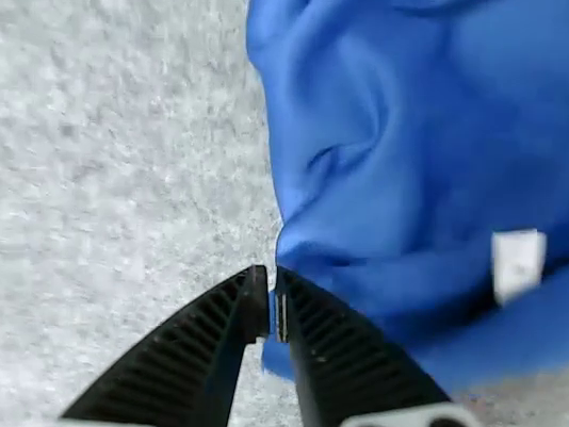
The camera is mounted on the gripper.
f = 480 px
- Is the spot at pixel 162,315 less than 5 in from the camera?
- No
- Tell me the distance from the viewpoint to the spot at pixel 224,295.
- 4.6 in
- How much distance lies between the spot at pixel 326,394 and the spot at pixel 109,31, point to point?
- 4.3 in
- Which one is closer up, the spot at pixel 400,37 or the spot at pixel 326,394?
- The spot at pixel 326,394
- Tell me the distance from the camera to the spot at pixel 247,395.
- 7.9 in
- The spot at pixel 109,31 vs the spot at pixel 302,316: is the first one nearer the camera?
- No
